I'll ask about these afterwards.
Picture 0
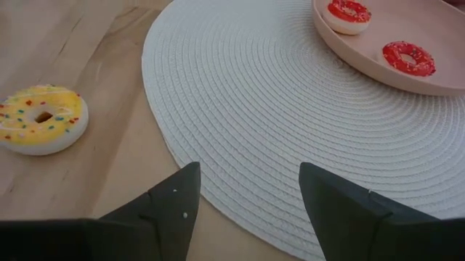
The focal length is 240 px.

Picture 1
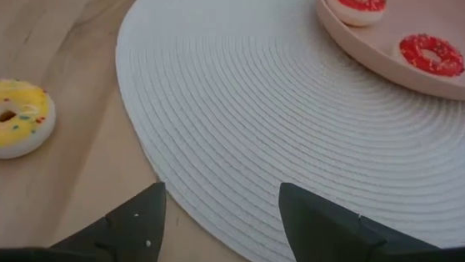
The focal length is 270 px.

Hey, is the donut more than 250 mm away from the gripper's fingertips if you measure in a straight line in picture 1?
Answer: Nope.
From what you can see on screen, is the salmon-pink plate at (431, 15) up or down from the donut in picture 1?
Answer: up
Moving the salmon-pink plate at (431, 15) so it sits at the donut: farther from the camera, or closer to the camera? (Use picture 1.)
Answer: closer
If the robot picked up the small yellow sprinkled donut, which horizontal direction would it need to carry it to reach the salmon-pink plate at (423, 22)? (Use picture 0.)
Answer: right
